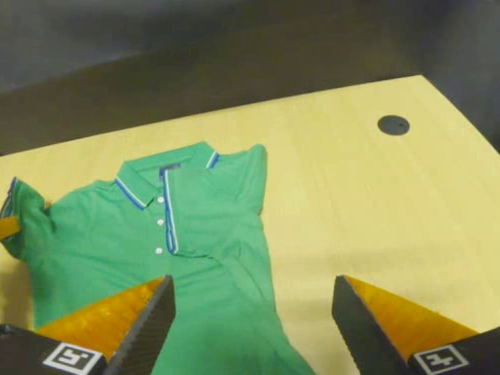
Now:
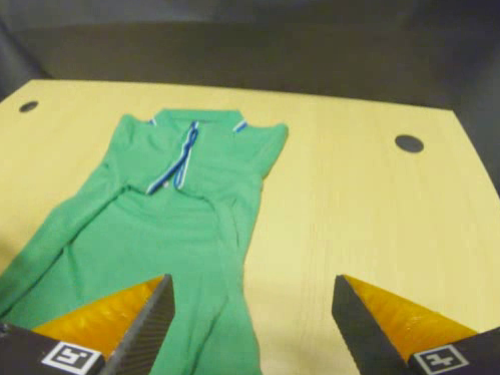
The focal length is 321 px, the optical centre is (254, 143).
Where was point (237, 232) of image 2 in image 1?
[261, 283]
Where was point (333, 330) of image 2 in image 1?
hidden
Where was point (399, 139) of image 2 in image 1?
[381, 124]
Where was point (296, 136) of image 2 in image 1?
[275, 154]
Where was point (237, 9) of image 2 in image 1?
[166, 30]
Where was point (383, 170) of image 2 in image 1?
[377, 163]
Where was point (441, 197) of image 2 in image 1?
[448, 178]
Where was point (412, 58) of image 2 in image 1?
[369, 36]
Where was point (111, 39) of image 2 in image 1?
[42, 96]
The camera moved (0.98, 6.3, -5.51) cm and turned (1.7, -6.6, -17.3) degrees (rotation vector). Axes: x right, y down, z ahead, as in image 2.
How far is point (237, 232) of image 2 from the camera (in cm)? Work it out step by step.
In image 1: (261, 283)
Lens distortion: too large to triangulate
Depth: about 37.3 cm
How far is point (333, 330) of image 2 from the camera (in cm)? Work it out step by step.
In image 1: hidden, so can't triangulate
Depth: about 26.4 cm
